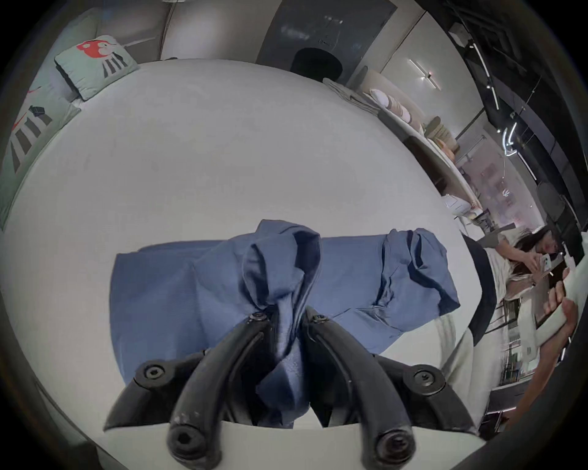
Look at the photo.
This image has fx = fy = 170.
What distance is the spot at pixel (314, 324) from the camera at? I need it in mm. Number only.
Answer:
79
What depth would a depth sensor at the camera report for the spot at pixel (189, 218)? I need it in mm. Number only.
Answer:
156
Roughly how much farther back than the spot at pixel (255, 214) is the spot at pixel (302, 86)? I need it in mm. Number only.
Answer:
404
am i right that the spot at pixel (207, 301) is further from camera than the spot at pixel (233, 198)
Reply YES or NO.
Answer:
NO.
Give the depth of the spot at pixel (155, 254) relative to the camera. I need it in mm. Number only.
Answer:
124
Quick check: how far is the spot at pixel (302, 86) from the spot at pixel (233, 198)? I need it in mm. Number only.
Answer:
744
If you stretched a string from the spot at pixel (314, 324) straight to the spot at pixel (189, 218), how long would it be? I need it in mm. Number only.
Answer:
152
